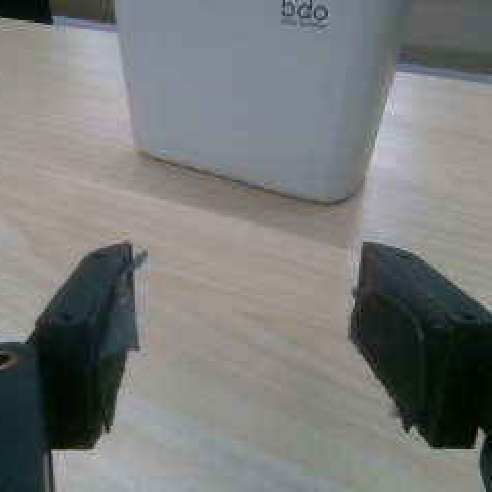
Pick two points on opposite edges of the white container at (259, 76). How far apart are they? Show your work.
True span ≈ 14.0 cm
Opposite edges: (130, 101), (384, 101)
Span in the image = 384 − 130 = 254 px
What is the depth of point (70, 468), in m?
0.136
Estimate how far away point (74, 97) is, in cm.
36.6
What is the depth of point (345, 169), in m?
0.227
